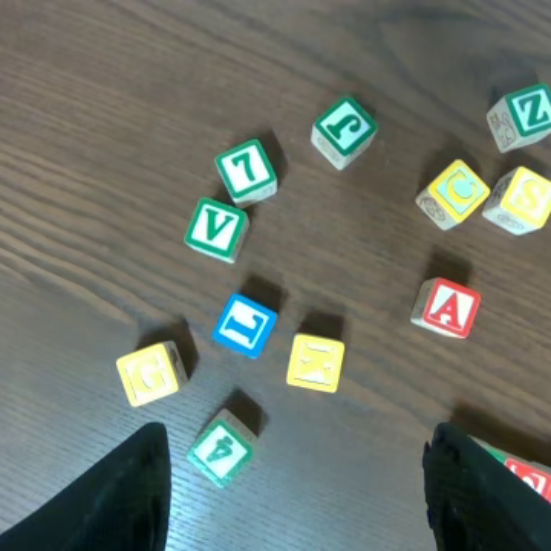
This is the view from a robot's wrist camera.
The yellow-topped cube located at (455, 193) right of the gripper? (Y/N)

Y

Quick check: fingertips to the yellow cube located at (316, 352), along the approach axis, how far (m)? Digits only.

0.17

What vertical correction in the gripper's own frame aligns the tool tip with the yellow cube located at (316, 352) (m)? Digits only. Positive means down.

0.10

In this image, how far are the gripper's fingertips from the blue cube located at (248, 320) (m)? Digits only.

0.20

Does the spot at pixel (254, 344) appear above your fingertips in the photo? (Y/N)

Y

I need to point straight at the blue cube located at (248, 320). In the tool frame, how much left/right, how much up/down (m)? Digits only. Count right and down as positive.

(-0.03, 0.08)

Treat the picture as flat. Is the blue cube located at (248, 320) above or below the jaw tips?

above

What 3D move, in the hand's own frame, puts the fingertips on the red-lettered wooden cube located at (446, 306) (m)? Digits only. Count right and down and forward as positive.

(0.09, 0.08, 0.19)

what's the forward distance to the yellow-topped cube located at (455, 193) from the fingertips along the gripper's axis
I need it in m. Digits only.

0.23

